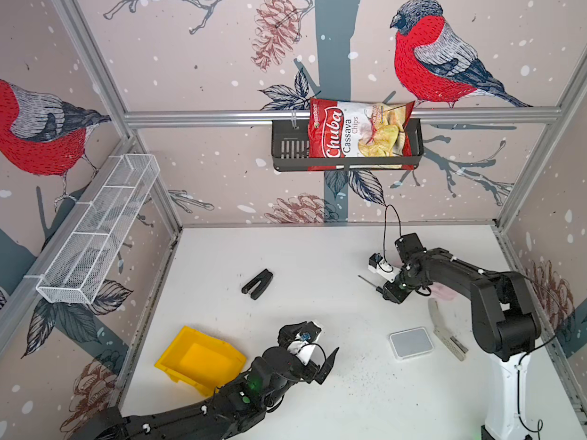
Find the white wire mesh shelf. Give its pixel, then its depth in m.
(71, 273), 0.710 m
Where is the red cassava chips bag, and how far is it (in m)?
(338, 128), 0.891 m
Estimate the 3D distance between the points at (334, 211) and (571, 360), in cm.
83.5
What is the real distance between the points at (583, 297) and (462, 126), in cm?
56.8
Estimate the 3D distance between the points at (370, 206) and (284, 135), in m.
0.427
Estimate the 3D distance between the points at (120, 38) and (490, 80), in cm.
92.6
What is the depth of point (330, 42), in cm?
84.1
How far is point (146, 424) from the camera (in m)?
0.481
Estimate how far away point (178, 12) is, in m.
0.784
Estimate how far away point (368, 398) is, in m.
0.850
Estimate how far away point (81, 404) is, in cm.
79.5
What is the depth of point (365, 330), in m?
0.969
